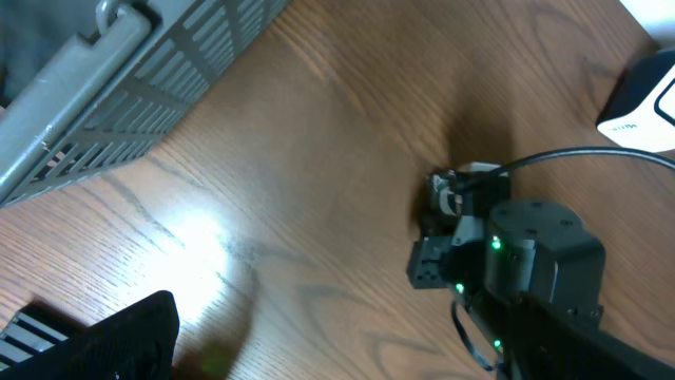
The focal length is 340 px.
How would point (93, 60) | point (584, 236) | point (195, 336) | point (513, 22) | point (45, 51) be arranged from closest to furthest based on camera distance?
1. point (93, 60)
2. point (584, 236)
3. point (45, 51)
4. point (195, 336)
5. point (513, 22)

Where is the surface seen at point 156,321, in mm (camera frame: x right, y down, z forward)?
(-47, 33, 87)

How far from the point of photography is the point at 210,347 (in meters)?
0.404

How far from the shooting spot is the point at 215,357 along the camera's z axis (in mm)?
406

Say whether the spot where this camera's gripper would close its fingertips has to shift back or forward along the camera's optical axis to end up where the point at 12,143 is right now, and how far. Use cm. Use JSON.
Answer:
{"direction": "forward", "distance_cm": 4.0}

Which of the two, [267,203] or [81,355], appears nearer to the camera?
[81,355]

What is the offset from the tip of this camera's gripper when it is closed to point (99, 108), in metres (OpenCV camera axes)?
(-0.114, -0.073, 0.067)

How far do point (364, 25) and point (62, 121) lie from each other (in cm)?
34.2

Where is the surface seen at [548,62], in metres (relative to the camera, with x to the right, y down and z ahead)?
(0.281, -0.172, 0.457)

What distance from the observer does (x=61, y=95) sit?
0.137 m

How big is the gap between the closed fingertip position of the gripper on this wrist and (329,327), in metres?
0.363

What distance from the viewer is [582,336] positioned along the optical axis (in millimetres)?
68

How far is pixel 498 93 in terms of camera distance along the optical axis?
44.6 cm

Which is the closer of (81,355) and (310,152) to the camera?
(81,355)

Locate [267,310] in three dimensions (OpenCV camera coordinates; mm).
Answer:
(-88, 145, 413)

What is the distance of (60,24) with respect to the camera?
332 millimetres

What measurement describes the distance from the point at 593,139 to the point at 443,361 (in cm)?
37.7

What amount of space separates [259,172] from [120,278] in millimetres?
193

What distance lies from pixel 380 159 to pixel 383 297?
176 mm

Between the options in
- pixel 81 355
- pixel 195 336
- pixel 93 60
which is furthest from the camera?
pixel 195 336

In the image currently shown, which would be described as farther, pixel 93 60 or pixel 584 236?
pixel 584 236

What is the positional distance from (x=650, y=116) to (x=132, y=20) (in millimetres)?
546

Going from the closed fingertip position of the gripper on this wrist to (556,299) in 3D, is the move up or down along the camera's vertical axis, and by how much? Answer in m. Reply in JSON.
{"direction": "down", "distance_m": 0.033}

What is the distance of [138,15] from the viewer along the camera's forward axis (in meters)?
0.140

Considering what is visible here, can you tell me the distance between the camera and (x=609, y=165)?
491 millimetres

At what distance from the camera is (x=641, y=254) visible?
518 millimetres

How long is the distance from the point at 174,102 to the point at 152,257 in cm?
19.8
